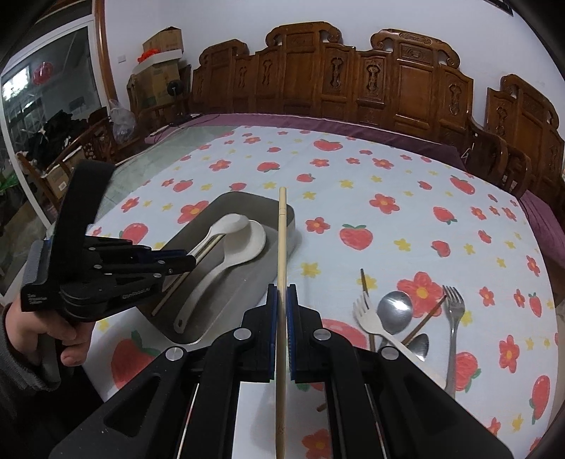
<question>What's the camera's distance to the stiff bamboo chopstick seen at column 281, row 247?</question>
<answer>140 millimetres</answer>
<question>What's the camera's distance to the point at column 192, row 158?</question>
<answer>571 millimetres</answer>
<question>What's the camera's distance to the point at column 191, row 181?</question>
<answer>464 millimetres</answer>
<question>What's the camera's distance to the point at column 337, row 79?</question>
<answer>999 millimetres</answer>
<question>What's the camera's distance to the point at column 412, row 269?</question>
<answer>253 millimetres</answer>
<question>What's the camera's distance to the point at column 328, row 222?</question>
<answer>328 millimetres</answer>
